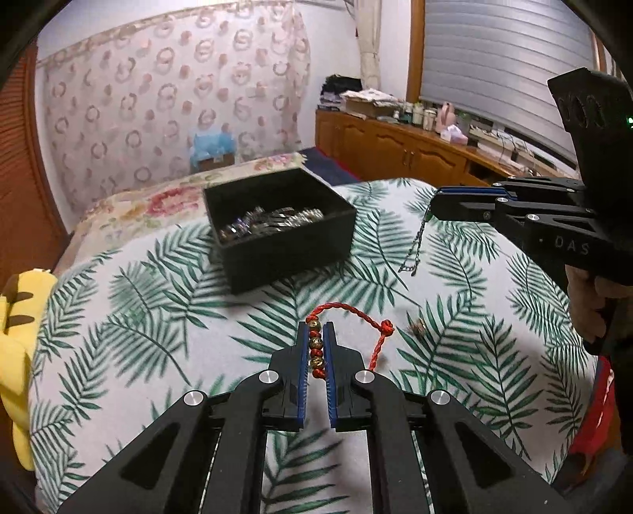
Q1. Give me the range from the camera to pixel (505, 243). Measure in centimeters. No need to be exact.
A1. 30 cm

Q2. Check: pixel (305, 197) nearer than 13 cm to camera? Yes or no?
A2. no

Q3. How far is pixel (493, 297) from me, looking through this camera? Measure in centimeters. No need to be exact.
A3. 22 cm

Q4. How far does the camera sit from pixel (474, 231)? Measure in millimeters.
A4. 315 mm

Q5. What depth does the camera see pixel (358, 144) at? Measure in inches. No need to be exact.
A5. 66 in

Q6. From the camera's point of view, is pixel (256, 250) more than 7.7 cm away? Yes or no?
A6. yes

